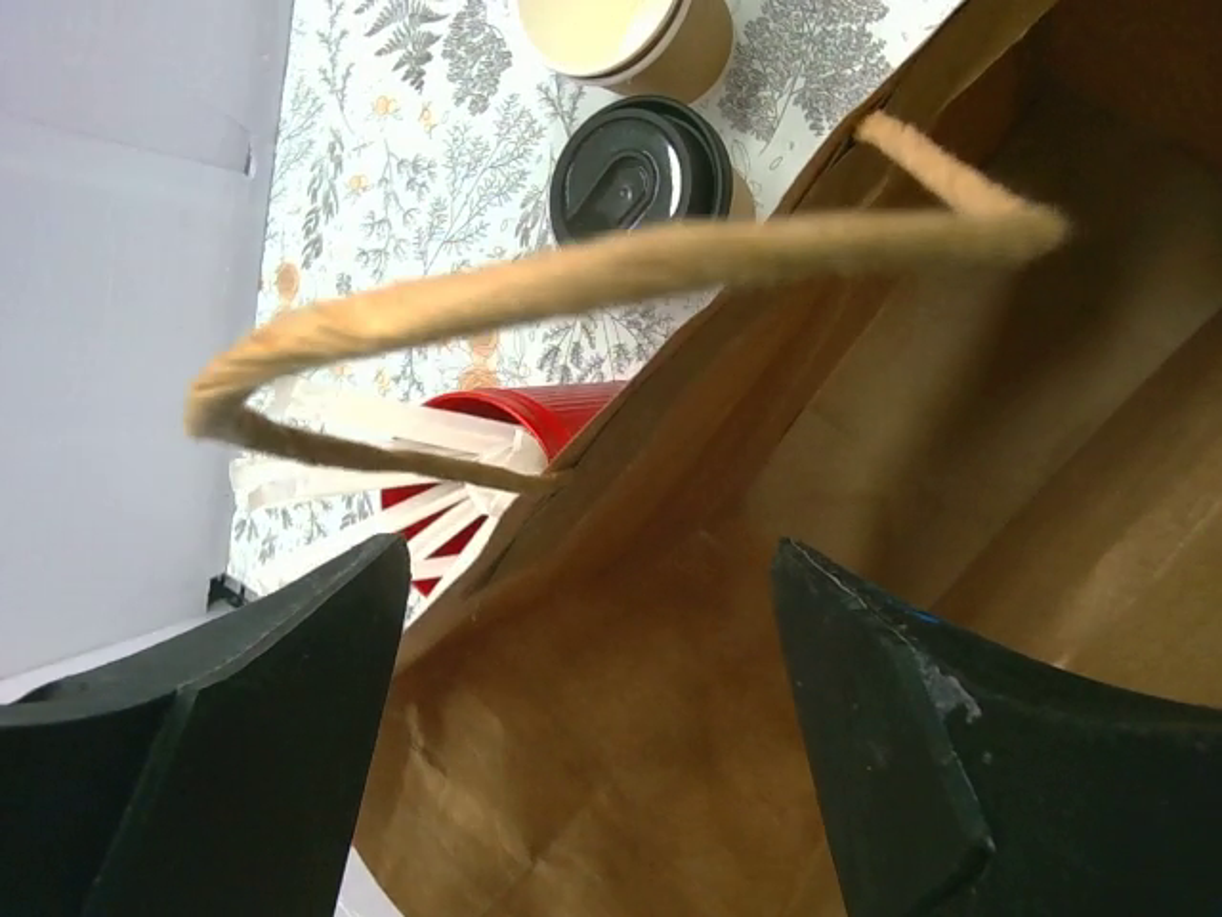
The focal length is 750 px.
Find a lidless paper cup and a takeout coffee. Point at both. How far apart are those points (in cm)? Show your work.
Lidless paper cup: pixel (606, 29), depth ≈ 33.1 cm
Takeout coffee: pixel (642, 167), depth ≈ 32.9 cm
Difference in the image plane ≈ 6.4 cm
Depth difference = 33.1 - 32.9 = 0.2 cm
Total distance = √(difference in the image plane² + depth difference²) = √(6.4² + 0.2²) = 6.4 cm
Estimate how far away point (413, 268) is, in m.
0.534
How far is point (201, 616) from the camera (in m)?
0.710
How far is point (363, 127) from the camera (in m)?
0.542
